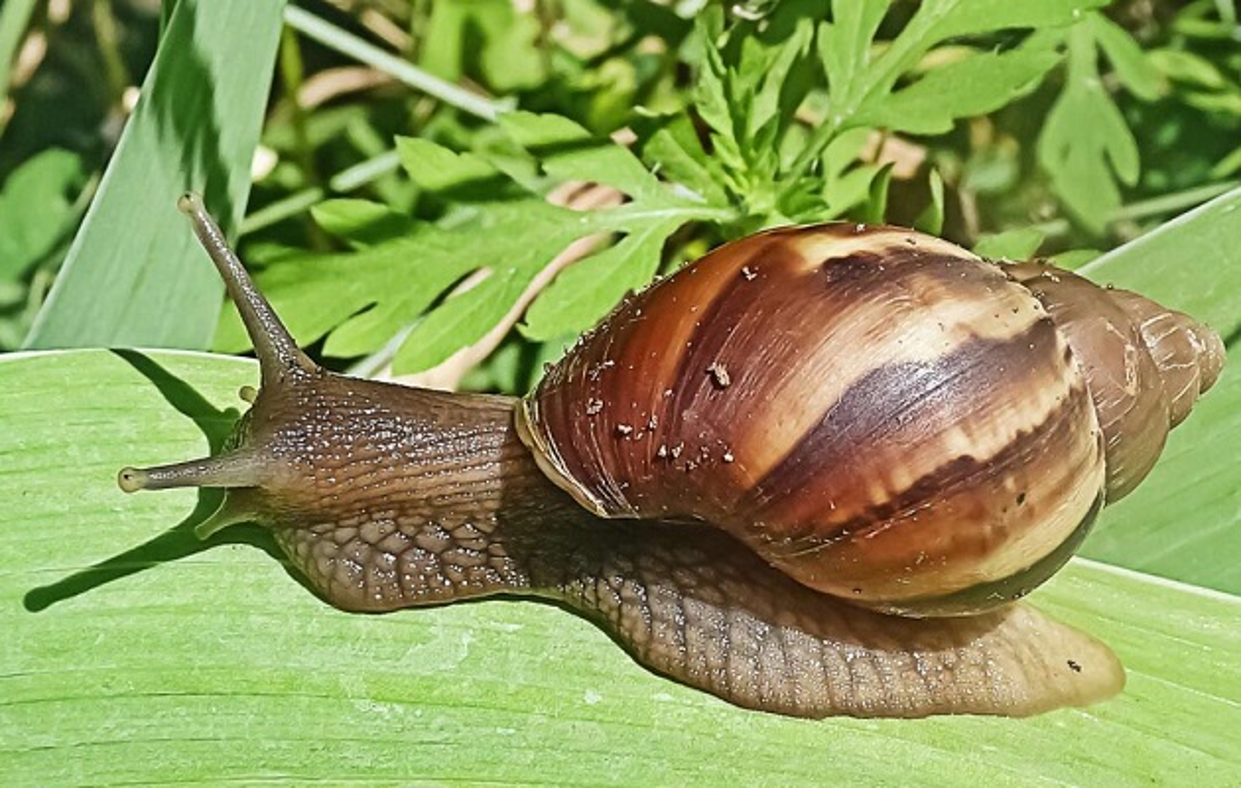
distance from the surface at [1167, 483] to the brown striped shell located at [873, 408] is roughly 49mm
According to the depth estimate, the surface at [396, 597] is 199mm from the camera.
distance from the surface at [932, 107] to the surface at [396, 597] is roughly 86mm
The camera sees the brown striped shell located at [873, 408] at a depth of 188mm.
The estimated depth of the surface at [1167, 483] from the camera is 216mm.
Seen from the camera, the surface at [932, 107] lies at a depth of 218mm.
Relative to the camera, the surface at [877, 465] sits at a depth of 188mm.
